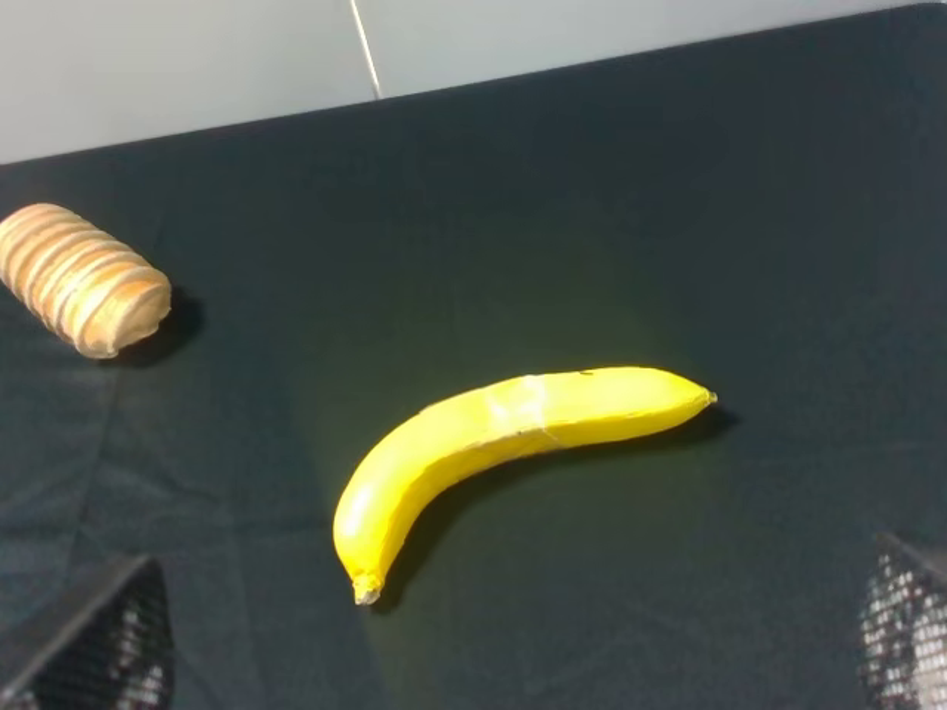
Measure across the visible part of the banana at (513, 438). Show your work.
Real size ~ 16.7 cm
Endpoints: (333, 543), (640, 366)
Size in the image = sqrt((640 - 333)**2 + (543 - 366)**2) = 354 px
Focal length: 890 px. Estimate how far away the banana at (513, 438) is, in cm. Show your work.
Distance = focal length * real size / size in the image = 890 * 16.7 / 354 = 42.0 cm
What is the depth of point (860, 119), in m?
0.589
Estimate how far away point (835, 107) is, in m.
0.601
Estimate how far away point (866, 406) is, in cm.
44.0
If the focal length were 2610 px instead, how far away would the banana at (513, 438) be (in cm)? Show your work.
Distance = focal length * real size / size in the image = 2610 * 16.7 / 354 = 123.1 cm
